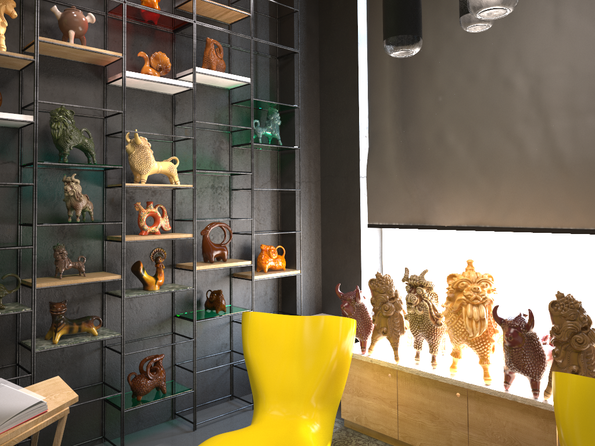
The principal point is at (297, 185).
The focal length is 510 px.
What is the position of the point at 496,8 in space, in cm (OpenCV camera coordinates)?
(279, -249, 721)

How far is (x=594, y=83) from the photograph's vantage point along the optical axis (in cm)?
291

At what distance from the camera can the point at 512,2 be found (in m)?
25.1

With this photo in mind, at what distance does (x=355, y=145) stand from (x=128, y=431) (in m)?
2.62

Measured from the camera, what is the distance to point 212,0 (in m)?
3.93

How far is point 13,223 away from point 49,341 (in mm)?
696

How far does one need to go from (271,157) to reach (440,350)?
198 cm

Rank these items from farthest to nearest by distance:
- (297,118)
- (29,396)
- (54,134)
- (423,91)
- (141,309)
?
(297,118) → (423,91) → (141,309) → (54,134) → (29,396)

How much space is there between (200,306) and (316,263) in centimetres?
108

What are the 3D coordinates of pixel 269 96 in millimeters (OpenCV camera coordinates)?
(-236, -746, 4300)

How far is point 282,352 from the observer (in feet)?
9.14

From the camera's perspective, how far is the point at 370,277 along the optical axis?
4163mm

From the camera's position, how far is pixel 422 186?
12.1 feet

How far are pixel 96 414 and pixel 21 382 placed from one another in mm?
528

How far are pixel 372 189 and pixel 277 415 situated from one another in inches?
75.7

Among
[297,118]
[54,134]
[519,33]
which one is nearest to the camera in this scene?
[54,134]

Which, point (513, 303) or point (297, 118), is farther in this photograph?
point (297, 118)

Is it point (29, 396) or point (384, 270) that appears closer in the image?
point (29, 396)

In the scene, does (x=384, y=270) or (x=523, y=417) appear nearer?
(x=523, y=417)

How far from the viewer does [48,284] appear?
9.18 ft

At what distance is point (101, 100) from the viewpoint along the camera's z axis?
10.9ft

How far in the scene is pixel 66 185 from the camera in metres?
2.91

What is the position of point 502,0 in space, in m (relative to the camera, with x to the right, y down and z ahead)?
(7.83, -7.09, 19.64)
